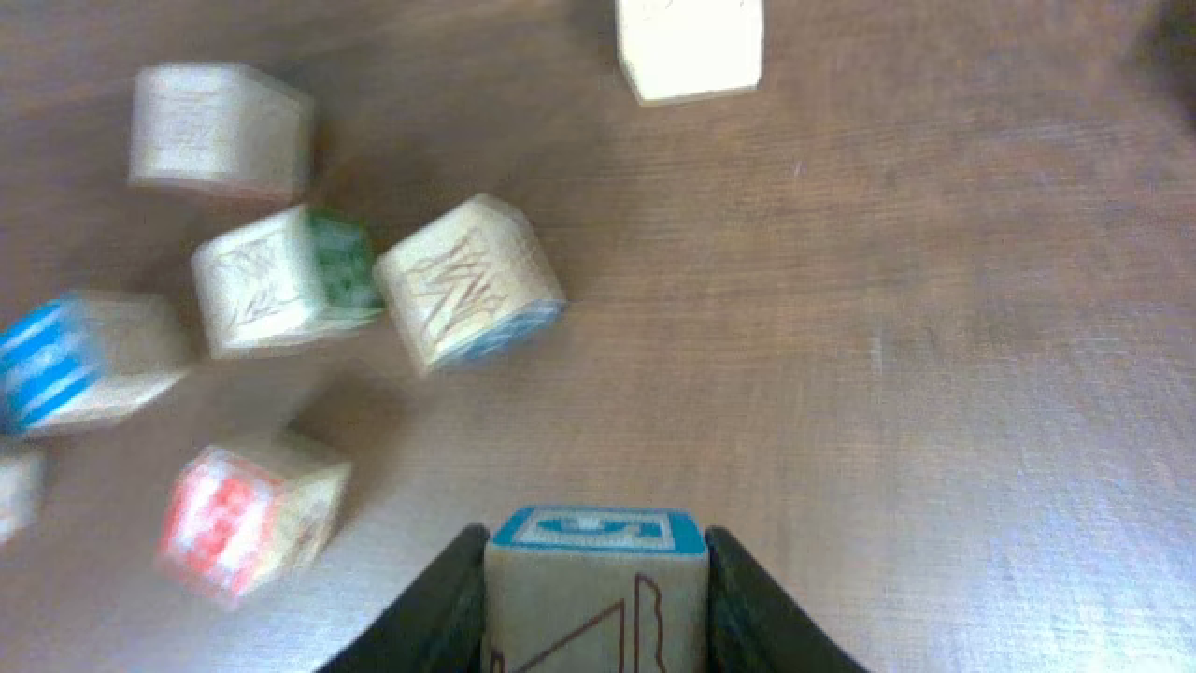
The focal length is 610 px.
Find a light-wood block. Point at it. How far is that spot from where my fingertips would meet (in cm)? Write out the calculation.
Where the fingertips would meet: pixel (591, 557), depth ≈ 9.5 cm
Light-wood block: pixel (258, 488), depth ≈ 16.4 cm
Ahead = object depth - fingertip depth = 16.4 - 9.5 = 6.9 cm
Right of the fingertips ≈ -9.1 cm
Down from the fingertips ≈ 0.7 cm
Total distance = √(ahead² + right² + down²) = √(6.9² + (-9.1)² + 0.7²) = 11.4 cm
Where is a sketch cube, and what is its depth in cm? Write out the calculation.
Position in the image: (692, 40)
Edges: (621, 52), (761, 52)
Size in the image = 761 - 621 = 140 px
True size ≈ 3.2 cm
Distance from the camera = focal length × true size / size in the image = 610 × 3.2 / 140 = 13.9 cm
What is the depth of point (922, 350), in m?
0.151
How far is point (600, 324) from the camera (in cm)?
17.1
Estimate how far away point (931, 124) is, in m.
0.150
